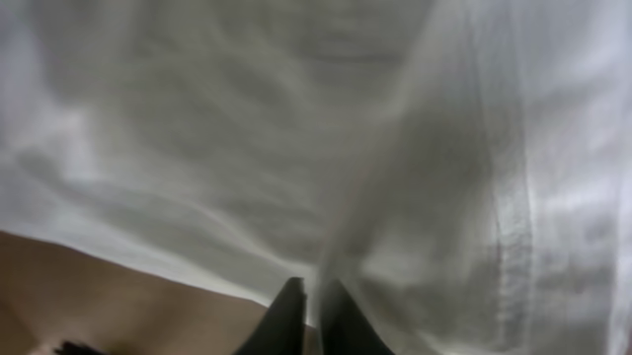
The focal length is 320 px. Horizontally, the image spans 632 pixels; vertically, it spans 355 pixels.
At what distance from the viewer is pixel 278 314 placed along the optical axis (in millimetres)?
69
